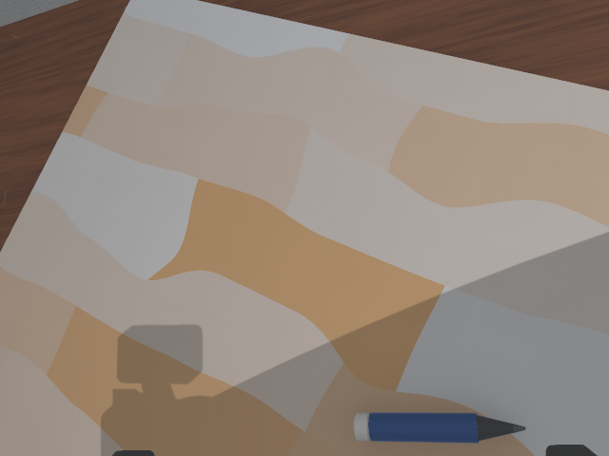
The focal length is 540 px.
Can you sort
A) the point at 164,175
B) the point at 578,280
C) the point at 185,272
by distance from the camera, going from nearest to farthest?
1. the point at 578,280
2. the point at 185,272
3. the point at 164,175

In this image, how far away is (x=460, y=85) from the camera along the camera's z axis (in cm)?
34.2

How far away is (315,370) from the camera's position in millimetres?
326

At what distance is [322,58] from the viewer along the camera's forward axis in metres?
0.382

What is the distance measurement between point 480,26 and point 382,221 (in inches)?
5.72

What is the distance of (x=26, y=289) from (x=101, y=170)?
0.110 meters

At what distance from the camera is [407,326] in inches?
12.39

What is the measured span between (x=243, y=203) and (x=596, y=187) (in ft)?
0.718

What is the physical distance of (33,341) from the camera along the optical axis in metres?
0.403

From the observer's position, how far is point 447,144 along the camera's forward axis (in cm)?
33.5

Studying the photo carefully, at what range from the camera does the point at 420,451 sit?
0.295 m

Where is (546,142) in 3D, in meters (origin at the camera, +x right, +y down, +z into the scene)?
(0.142, -0.050, 0.315)

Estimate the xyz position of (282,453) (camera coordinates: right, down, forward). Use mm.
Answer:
(-13, 135, 320)

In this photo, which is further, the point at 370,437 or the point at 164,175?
the point at 164,175

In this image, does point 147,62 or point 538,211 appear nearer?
point 538,211

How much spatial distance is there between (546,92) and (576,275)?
112 millimetres

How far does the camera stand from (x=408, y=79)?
355mm
